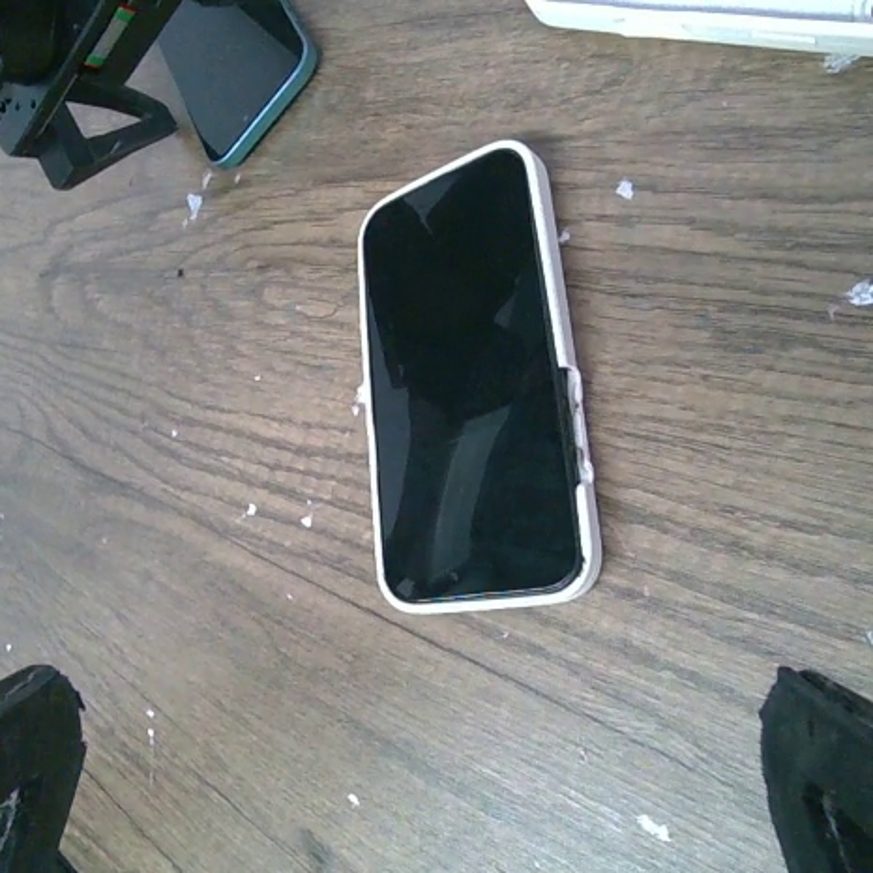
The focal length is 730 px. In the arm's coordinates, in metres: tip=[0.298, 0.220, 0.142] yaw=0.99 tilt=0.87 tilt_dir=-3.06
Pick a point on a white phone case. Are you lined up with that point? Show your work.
White phone case: at (538, 182)
Going straight down, the gripper lands at: (699, 660)
Gap right in the picture ≈ -0.034 m
Gap up in the picture ≈ 0.147 m
Picture right, in the arm's axes = (cos(yaw), sin(yaw)) = (cos(0.99), sin(0.99)) = (0.549, 0.836)
Picture up, in the arm's axes = (-sin(yaw), cos(yaw)) = (-0.836, 0.549)
Move = gap right * picture right + gap up * picture up = -0.034 * (0.549, 0.836) + 0.147 * (-0.836, 0.549) = (-0.142, 0.052) m
Goal = tip + move = (0.298, 0.220) + (-0.142, 0.052) = (0.156, 0.272) m
Distance to move = sqrt((-0.142)^2 + 0.052^2) = 0.151 m
Lined up (within 0.02 m)? 0.151 >= 0.02, so no
